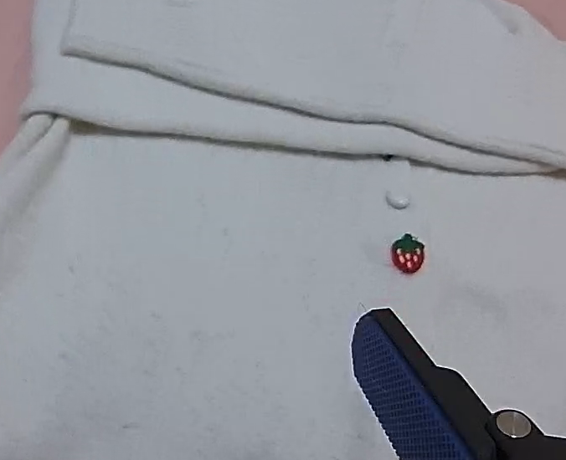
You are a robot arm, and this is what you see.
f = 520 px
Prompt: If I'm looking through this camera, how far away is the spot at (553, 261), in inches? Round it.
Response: 12 inches.

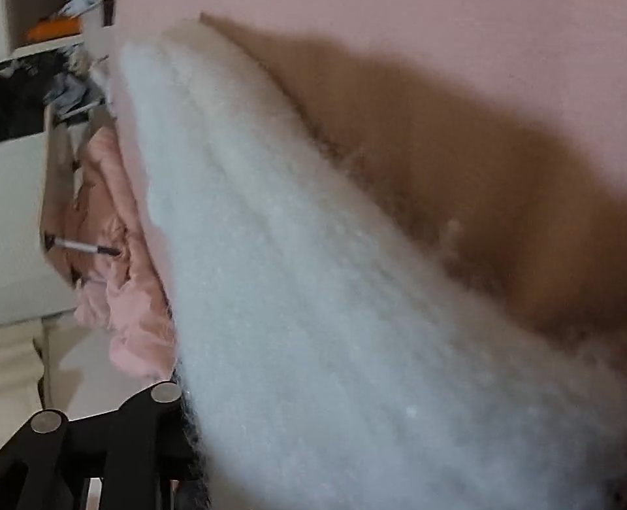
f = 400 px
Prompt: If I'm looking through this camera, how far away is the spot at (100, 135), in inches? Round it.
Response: 46 inches.

